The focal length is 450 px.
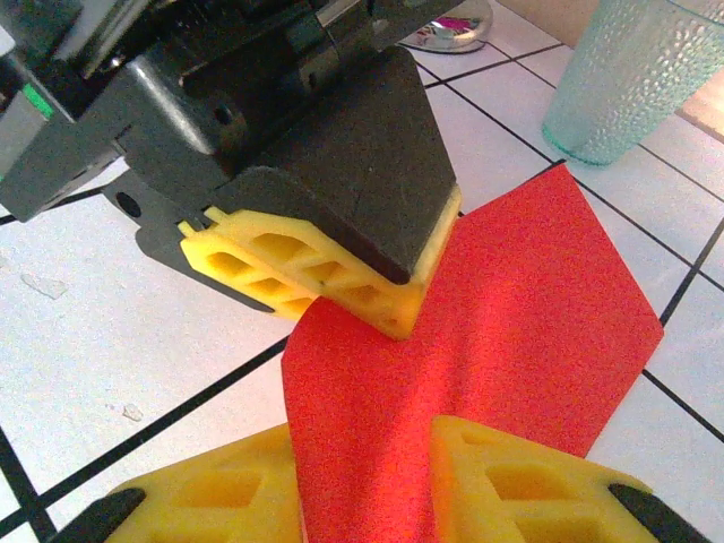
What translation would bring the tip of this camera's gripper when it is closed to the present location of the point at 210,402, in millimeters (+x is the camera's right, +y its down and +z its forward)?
(-50, 5, 48)

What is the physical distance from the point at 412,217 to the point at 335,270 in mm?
19

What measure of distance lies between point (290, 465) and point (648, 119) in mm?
287

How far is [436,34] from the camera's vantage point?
0.34 meters

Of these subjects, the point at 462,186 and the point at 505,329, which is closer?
the point at 505,329

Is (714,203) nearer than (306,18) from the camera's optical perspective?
No

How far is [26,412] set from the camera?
0.414 ft

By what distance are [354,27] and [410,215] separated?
1.61 inches

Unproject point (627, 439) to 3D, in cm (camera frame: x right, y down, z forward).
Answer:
(10.3, 6.3, 17.2)

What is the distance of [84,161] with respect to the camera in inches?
2.96

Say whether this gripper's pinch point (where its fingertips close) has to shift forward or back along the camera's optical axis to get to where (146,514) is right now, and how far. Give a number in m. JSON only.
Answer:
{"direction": "back", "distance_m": 0.035}

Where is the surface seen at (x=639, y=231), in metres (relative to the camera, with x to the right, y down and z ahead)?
(0.165, -0.027, 0.263)

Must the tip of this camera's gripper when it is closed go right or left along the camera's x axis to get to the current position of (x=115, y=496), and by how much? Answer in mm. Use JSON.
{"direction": "left", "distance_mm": 37}

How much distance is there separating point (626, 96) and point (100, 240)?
0.28m

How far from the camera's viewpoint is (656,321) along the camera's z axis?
214 mm

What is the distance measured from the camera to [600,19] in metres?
0.25

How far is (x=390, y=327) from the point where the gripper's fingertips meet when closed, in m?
0.03

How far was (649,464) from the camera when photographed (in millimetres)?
168

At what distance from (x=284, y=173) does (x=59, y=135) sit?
0.04 m

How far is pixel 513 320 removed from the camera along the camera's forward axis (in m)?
0.19

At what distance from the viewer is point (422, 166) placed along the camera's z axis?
9.5 centimetres

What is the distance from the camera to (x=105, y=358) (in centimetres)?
14.1

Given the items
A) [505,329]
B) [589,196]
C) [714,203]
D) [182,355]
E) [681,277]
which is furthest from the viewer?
[714,203]

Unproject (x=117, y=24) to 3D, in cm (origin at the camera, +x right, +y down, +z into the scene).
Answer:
(-3.4, -3.5, 6.1)

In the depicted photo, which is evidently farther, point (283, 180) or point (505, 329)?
point (505, 329)

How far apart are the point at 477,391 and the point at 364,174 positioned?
11.0cm

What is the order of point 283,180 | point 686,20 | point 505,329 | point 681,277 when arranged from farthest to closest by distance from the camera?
point 681,277 > point 686,20 > point 505,329 > point 283,180
